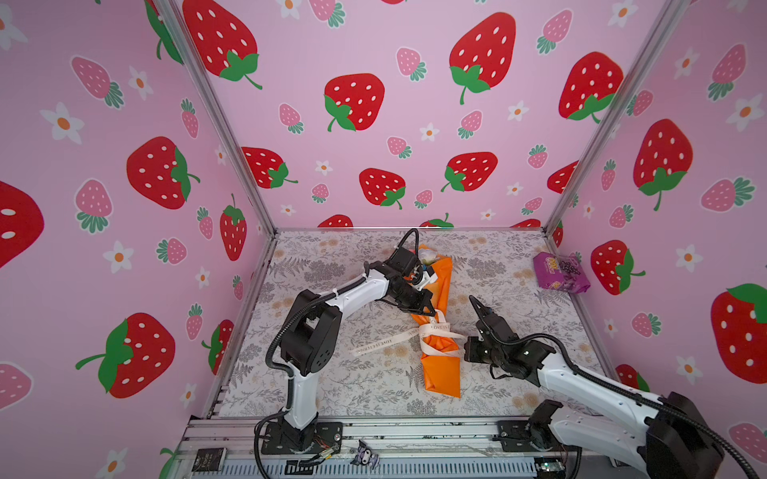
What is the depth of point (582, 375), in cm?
52.3
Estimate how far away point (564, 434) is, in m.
0.61
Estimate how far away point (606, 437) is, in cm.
52.9
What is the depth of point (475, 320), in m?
0.97
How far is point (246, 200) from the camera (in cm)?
110.8
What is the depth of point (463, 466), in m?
0.72
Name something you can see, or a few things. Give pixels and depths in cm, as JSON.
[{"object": "small black box", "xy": [206, 459], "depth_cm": 70.6}, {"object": "purple snack bag", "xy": [560, 273], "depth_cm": 102.1}]
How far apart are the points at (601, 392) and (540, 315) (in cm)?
52.1
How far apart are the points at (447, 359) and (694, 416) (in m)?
0.50
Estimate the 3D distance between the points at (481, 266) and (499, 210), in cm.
27.4
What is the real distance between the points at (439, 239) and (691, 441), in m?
0.90
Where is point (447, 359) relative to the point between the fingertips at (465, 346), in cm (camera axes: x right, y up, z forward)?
-6.0, -2.7, -3.1
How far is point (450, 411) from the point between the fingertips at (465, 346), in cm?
18.1
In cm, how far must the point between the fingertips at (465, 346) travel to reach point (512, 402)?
19.1
